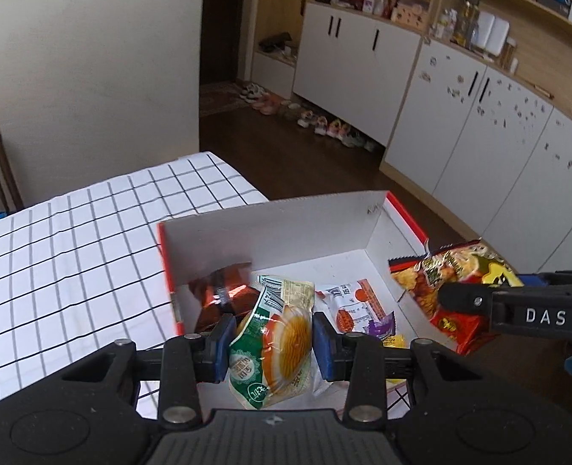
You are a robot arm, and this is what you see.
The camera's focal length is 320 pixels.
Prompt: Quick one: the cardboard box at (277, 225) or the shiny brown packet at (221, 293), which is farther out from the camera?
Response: The cardboard box.

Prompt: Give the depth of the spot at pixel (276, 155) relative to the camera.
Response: Around 79 in.

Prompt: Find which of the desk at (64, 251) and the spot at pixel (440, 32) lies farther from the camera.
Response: The spot at pixel (440, 32).

